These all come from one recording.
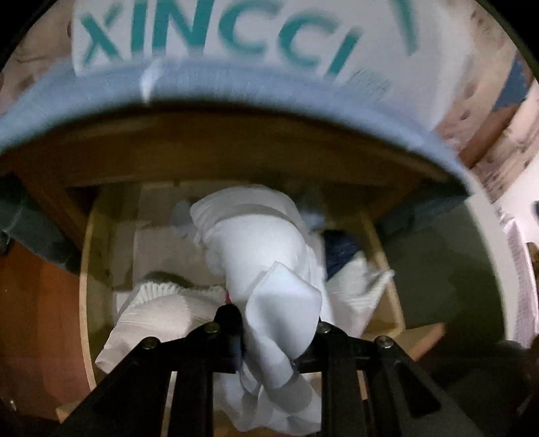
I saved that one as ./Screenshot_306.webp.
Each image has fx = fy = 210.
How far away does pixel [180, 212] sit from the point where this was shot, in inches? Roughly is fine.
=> 11
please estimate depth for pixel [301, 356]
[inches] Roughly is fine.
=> 3
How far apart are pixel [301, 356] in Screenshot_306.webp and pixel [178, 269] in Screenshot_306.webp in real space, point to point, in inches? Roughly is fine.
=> 8
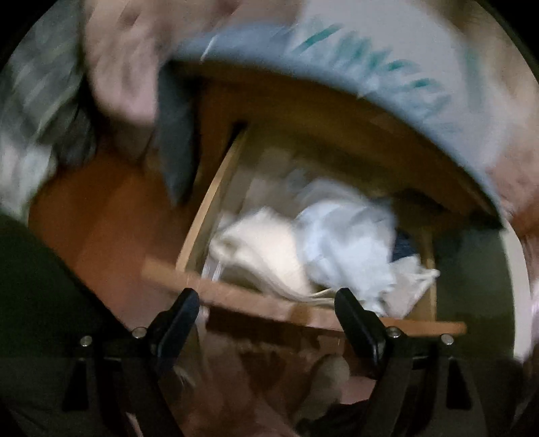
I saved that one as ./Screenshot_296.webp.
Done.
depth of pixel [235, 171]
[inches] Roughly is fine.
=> 13
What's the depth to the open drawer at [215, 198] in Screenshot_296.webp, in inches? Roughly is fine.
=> 10
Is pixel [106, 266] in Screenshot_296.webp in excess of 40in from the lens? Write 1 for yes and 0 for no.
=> 0
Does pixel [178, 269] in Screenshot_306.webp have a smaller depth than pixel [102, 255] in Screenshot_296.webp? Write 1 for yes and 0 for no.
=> 1
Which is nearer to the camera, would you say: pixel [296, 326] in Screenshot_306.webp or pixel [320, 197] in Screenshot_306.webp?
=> pixel [296, 326] in Screenshot_306.webp
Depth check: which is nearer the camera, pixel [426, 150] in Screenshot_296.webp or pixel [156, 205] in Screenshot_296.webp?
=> pixel [426, 150] in Screenshot_296.webp
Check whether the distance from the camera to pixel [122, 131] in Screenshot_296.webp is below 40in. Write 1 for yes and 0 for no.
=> 1
